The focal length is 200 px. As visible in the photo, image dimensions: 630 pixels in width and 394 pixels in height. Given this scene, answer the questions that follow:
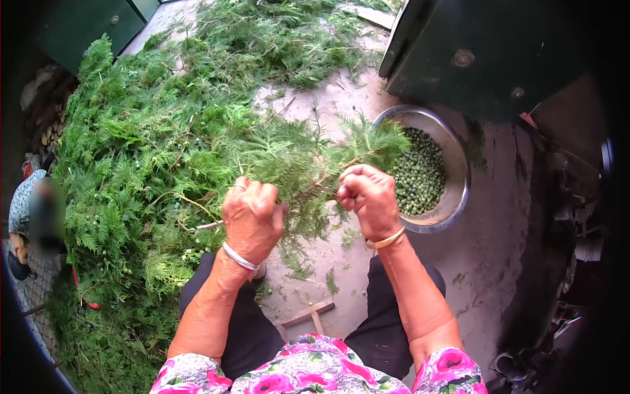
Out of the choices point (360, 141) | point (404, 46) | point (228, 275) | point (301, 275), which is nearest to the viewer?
point (228, 275)

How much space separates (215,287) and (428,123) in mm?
867

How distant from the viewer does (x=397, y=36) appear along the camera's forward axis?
47.5 cm

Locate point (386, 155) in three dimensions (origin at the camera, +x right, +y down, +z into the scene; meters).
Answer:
(0.157, -0.066, 0.371)

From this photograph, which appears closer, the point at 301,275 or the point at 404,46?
the point at 404,46

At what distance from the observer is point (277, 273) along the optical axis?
0.702 meters

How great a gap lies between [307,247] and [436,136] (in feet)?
2.276

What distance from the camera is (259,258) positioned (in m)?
0.235

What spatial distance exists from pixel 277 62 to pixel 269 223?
76.6 cm

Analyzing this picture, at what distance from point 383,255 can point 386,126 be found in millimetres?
254

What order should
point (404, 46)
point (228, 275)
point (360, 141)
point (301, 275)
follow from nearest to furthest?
1. point (228, 275)
2. point (360, 141)
3. point (404, 46)
4. point (301, 275)

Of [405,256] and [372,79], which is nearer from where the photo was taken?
[405,256]

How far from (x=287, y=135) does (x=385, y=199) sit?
0.586 feet

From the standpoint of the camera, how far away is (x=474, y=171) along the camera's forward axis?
73.4 cm

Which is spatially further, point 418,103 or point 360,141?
point 418,103

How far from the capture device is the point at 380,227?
0.252m

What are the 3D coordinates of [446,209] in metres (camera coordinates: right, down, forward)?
(0.539, 0.079, 0.639)

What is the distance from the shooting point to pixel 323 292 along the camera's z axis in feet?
2.274

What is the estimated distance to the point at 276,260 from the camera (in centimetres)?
70.8

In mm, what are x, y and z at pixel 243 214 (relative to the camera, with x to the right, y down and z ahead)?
(-75, 31, 232)

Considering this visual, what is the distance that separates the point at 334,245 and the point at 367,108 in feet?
1.876

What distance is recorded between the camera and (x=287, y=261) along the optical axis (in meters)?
0.704

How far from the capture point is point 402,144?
0.377 metres
